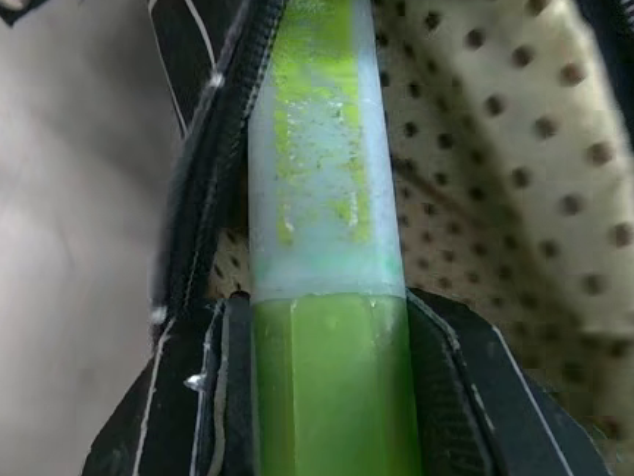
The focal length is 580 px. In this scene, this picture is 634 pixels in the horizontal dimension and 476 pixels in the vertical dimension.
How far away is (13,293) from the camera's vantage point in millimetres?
137

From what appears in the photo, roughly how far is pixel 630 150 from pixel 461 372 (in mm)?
45

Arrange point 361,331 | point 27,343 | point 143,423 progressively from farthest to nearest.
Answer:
1. point 27,343
2. point 361,331
3. point 143,423

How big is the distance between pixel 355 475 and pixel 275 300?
2.6 cm

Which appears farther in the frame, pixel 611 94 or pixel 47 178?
pixel 47 178

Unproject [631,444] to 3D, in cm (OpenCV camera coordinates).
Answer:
(4.7, 3.1, 8.9)

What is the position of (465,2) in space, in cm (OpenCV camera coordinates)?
(2.4, -3.9, 9.8)

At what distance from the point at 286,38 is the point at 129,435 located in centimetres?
6.5

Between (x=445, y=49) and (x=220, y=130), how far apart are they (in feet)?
0.141

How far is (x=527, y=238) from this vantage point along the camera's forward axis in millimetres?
102

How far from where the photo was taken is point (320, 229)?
0.289ft

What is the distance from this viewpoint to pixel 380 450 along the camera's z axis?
78 millimetres

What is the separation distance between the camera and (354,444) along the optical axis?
0.256 ft

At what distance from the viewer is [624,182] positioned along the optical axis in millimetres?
90

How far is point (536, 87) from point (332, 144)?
0.109 ft

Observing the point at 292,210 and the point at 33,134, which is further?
the point at 33,134

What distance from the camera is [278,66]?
9.4cm

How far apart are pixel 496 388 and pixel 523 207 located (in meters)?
0.043

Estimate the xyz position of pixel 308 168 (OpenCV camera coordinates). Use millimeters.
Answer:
(-1, -11, 91)

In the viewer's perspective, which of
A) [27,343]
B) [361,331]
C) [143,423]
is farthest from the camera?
[27,343]

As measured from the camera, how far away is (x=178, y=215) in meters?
0.088

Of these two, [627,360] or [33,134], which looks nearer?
[627,360]

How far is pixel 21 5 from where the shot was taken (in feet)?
0.269
